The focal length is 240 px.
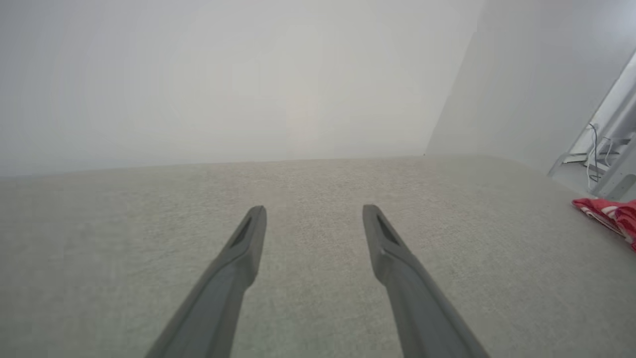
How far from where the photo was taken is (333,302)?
0.584ft

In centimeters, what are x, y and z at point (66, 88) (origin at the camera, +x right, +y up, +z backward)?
(-38.1, 12.5, -34.4)

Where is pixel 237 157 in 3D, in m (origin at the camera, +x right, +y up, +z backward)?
(-0.169, 0.028, -0.502)

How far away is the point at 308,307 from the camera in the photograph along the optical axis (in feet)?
0.564

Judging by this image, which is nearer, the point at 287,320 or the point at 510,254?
the point at 287,320

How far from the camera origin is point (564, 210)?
0.315 metres

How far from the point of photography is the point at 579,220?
0.297m

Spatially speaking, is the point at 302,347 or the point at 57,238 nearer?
the point at 302,347

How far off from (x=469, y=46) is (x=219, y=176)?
642mm

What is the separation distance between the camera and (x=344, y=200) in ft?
0.942

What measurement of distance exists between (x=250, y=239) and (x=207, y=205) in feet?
0.666

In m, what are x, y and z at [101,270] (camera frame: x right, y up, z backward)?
(-0.169, -0.078, -0.179)

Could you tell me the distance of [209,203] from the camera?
0.263 meters

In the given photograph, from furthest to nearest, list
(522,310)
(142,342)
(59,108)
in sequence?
(59,108) > (522,310) > (142,342)

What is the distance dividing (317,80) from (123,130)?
0.362 meters

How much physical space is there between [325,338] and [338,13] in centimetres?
49.4

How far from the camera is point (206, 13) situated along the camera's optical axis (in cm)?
36.9

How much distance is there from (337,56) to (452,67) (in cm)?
33.1

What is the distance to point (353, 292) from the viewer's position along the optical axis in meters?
0.186

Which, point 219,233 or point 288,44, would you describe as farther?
point 288,44

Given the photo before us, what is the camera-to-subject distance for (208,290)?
0.063m

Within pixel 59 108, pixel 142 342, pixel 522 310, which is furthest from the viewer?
pixel 59 108

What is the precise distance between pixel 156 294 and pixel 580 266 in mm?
386
